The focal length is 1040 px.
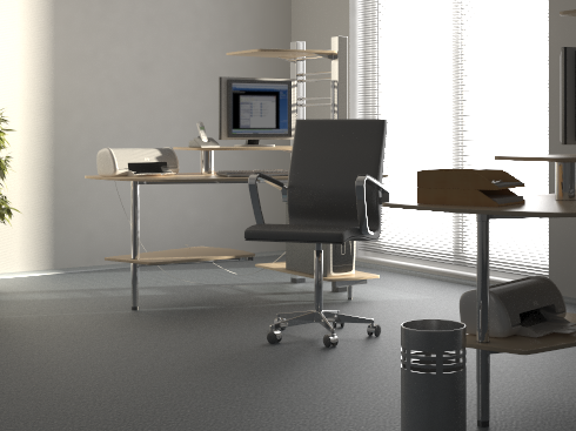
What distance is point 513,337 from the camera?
3558 millimetres

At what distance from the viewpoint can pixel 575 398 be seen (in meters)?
3.84

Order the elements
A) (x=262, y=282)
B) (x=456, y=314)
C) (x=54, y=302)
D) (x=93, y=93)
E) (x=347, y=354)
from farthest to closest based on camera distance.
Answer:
(x=93, y=93), (x=262, y=282), (x=54, y=302), (x=456, y=314), (x=347, y=354)

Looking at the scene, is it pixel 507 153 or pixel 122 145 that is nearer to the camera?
pixel 507 153

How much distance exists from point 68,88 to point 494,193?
4389 mm

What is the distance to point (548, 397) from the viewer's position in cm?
386

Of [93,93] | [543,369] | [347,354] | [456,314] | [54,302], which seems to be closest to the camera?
[543,369]

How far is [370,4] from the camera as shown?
25.0 feet

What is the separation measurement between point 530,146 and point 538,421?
311 cm

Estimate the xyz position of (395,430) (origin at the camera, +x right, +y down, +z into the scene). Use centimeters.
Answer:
(36, 71, 349)

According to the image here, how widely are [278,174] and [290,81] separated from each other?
809 millimetres

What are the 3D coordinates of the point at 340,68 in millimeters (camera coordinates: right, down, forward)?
(319, -895, 6304)

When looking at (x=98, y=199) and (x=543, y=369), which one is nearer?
(x=543, y=369)

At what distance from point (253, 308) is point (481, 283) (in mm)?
2573

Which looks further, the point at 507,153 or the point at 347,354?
the point at 507,153

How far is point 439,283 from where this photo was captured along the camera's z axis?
6.72m

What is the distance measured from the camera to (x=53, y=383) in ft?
13.8

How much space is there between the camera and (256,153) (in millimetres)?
8201

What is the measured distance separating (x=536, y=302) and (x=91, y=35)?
465 centimetres

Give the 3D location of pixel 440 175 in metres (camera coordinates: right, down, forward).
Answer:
(0.53, -0.14, 3.57)

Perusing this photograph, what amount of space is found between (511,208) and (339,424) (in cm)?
93

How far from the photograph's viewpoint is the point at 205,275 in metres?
7.23

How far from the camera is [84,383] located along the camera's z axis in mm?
4209
